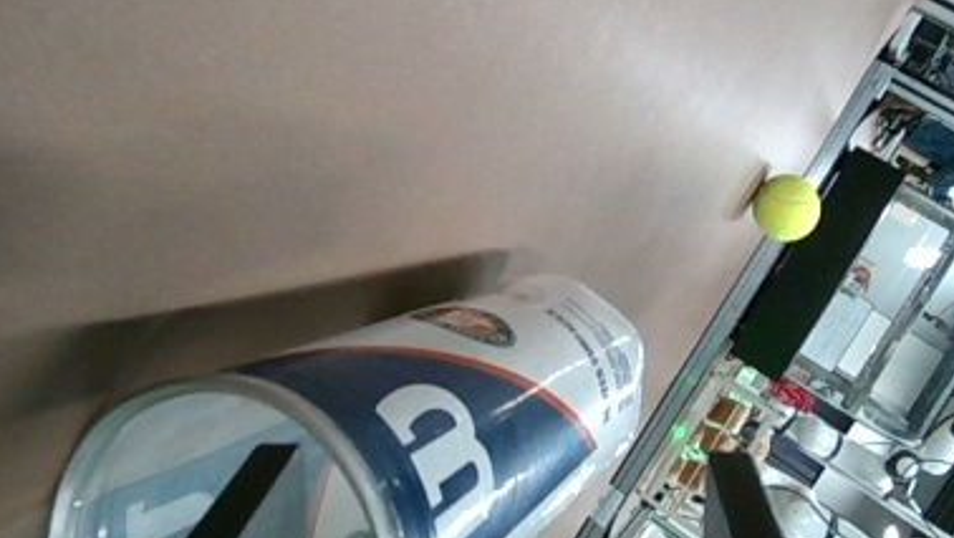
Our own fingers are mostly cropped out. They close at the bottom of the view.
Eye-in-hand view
Which side of the fingers is the can at 430,463 on, and how far over, in centimeters? Count right as positive.

-1.7

How far ahead of the fingertips, in the direction they point, is the can at 430,463, in centimeters?

3.1

